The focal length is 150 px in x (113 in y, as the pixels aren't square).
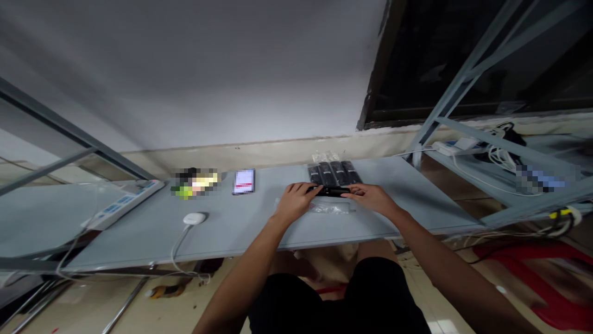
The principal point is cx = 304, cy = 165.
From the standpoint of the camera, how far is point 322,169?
1.997 ft

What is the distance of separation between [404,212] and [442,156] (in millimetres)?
427

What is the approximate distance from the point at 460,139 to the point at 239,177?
0.892 m

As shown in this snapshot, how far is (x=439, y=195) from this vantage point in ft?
1.566

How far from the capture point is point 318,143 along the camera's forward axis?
653 millimetres

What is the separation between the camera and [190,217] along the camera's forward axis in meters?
0.455

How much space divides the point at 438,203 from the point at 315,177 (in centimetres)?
39.7

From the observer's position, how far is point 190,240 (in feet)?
1.352

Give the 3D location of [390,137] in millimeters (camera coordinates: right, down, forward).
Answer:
(377, -165, 653)

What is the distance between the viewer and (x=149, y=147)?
0.621 metres

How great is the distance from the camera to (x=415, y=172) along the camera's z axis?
0.587 m

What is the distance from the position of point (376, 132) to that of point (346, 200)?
41.1 cm

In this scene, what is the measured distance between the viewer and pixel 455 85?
0.417 meters

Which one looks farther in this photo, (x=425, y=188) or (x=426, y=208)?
(x=425, y=188)

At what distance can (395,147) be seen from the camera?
0.683 meters

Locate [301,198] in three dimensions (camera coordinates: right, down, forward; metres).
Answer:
(-0.007, 0.113, 0.384)

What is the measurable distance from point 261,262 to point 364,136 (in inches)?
25.58

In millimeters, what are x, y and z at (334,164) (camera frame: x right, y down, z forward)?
(128, -5, 637)

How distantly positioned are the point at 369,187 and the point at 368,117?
16.67 inches
